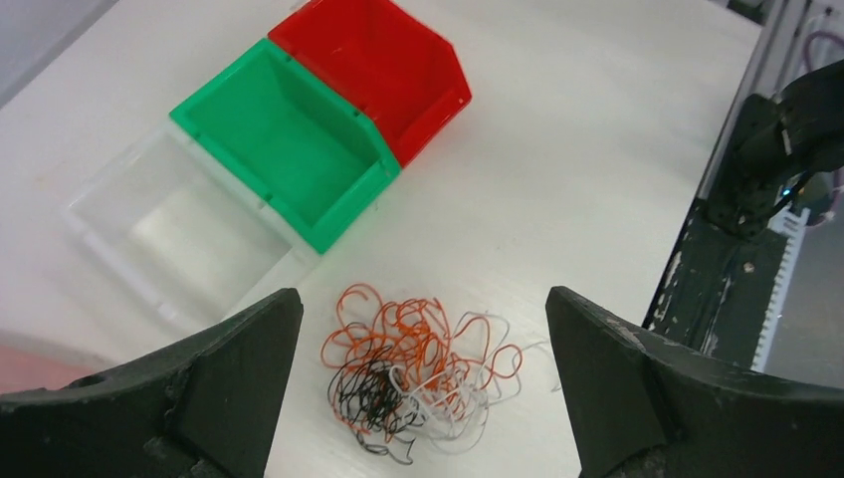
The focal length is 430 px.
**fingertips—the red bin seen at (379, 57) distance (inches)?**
About 16.8 inches.

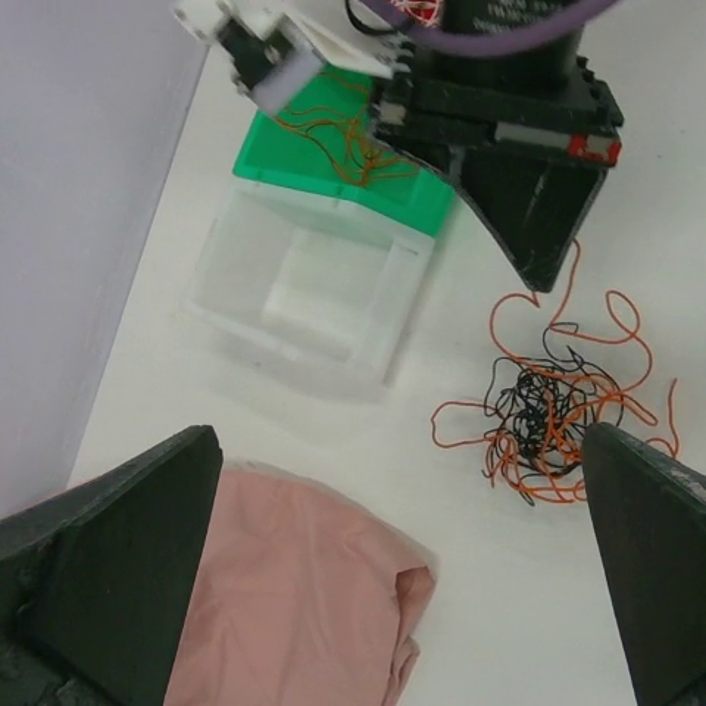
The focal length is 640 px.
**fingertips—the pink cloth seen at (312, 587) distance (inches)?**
About 14.0 inches.

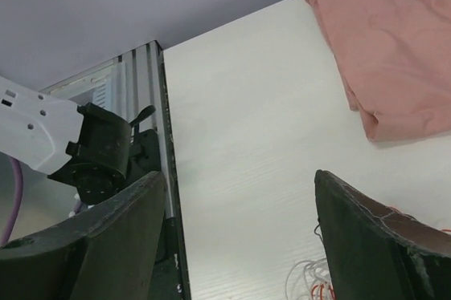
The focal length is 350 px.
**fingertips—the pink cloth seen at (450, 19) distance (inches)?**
About 17.3 inches.

